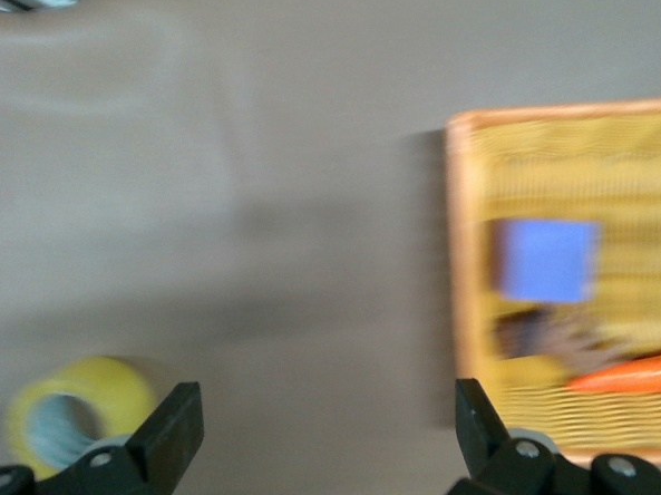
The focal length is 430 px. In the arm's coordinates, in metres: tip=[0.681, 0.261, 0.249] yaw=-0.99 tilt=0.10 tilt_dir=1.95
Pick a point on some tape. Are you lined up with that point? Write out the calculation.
Tape: at (97, 391)
Spot straight below the gripper: (370, 268)
Offset right in the picture ≈ -0.235 m
Offset up in the picture ≈ -0.097 m
Picture right, in the arm's axes = (cos(yaw), sin(yaw)) = (cos(-0.99), sin(-0.99)) = (0.549, -0.836)
Picture up, in the arm's axes = (-sin(yaw), cos(yaw)) = (0.836, 0.549)
Move = offset right * picture right + offset up * picture up = -0.235 * (0.549, -0.836) + (-0.097) * (0.836, 0.549) = (-0.210, 0.143) m
Target = tip + move = (0.681, 0.261) + (-0.210, 0.143) = (0.471, 0.404) m
Length of the move = sqrt((-0.210)^2 + 0.143^2) = 0.254 m
Lined up (within 0.02 m)? 0.254 >= 0.02, so no
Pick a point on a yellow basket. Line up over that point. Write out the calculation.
Yellow basket: at (628, 165)
Spot straight below the gripper: (370, 268)
Offset right in the picture ≈ 0.228 m
Offset up in the picture ≈ 0.091 m
Picture right, in the arm's axes = (cos(yaw), sin(yaw)) = (cos(-0.99), sin(-0.99)) = (0.549, -0.836)
Picture up, in the arm's axes = (-sin(yaw), cos(yaw)) = (0.836, 0.549)
Move = offset right * picture right + offset up * picture up = 0.228 * (0.549, -0.836) + 0.091 * (0.836, 0.549) = (0.201, -0.141) m
Target = tip + move = (0.681, 0.261) + (0.201, -0.141) = (0.882, 0.120) m
Length of the move = sqrt(0.201^2 + (-0.141)^2) = 0.246 m
Lined up to begin with (within 0.02 m)? 0.246 >= 0.02, so no
